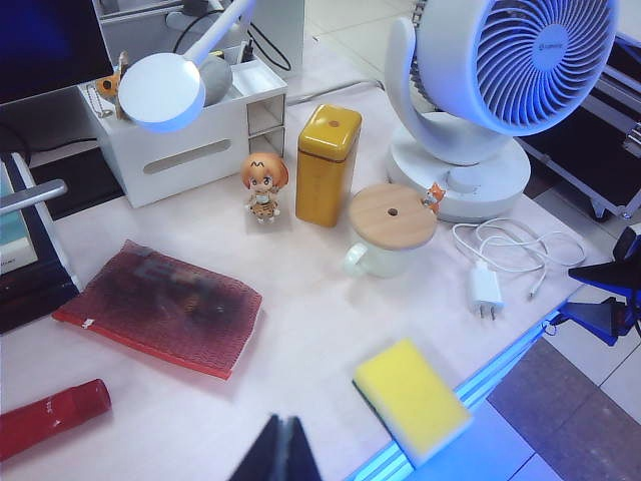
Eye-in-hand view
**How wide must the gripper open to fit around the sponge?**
That'd be about 2.8 inches.

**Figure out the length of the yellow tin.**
That's around 6.1 inches.

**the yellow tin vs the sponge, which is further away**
The yellow tin is deeper.

